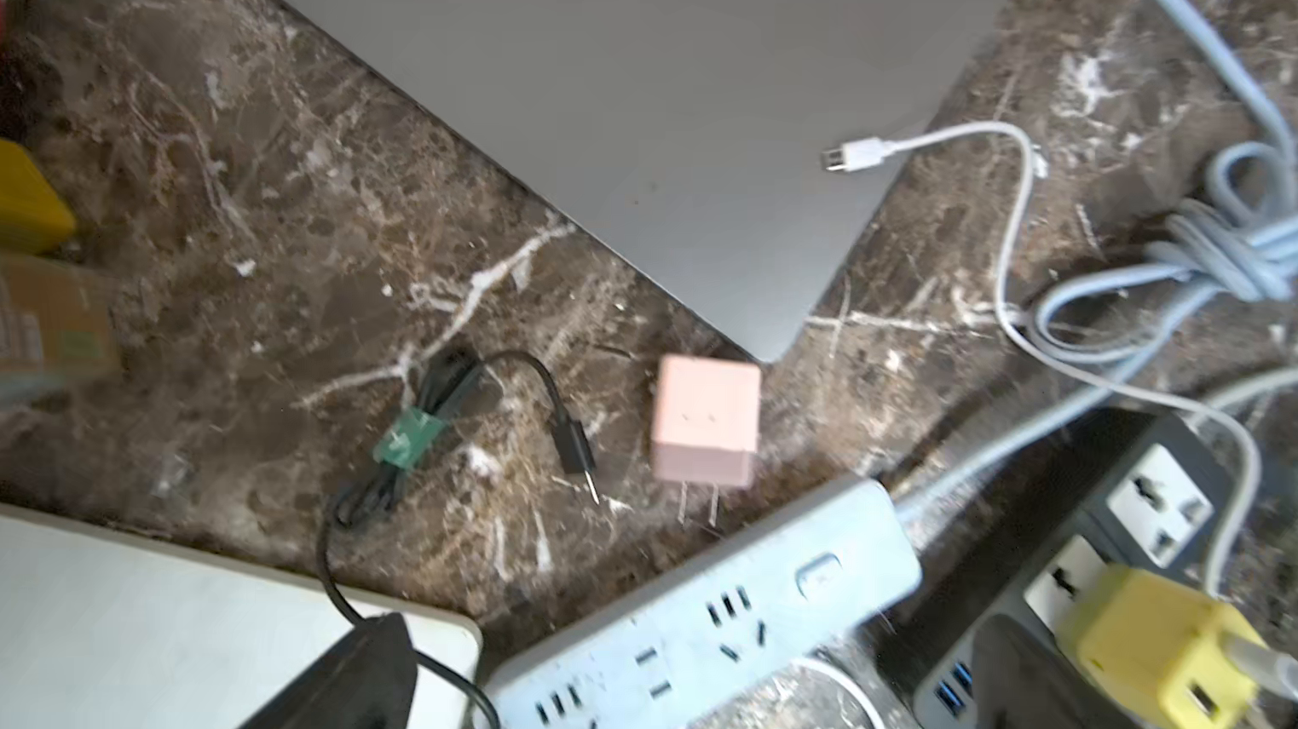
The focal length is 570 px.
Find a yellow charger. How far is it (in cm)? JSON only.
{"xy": [1139, 634], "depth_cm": 19.7}
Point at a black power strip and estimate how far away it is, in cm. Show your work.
Location: (1025, 552)
Endpoints: (919, 721), (1189, 430)
Size in the image = √((1189 − 919)² + (721 − 430)²) = 397 px
Physical size ≈ 15.7 cm
Depth = focal length × physical size / size in the image = 570 × 15.7 / 397 = 22.5 cm
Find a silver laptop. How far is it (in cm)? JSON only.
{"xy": [770, 2], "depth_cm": 24.9}
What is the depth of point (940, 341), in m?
0.260
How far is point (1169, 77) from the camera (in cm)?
27.9
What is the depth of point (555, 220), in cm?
24.8
